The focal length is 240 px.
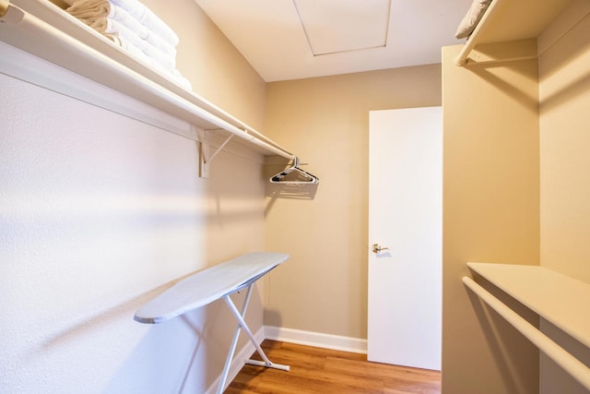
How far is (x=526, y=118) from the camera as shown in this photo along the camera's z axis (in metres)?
1.08

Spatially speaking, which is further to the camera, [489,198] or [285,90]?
[285,90]

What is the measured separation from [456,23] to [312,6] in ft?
3.32

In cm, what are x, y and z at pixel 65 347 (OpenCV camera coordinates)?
(-78, 51, 80)

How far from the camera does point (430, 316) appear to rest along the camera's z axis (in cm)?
196

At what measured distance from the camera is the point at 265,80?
2.47 metres

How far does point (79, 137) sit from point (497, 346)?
1.96m

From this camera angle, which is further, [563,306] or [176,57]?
[176,57]

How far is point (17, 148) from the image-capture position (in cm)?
70

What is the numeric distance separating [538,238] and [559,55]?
0.77 m

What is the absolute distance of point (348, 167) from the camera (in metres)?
2.29

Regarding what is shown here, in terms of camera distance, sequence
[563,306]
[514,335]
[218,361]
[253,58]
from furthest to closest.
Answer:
[253,58]
[218,361]
[514,335]
[563,306]

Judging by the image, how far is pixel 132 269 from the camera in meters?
1.04

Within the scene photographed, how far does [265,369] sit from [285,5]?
266cm

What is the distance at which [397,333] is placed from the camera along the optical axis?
2010mm

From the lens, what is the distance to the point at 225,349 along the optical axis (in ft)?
5.72

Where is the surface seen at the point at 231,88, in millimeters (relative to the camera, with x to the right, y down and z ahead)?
(-503, -866, 1878)

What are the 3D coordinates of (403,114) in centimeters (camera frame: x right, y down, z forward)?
(94, -71, 205)

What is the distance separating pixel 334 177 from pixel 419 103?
1.01 m

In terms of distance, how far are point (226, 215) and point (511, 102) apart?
1762 millimetres

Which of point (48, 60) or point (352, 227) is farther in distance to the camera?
point (352, 227)

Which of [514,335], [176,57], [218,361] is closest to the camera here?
[514,335]

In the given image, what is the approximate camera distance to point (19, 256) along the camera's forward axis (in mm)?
700
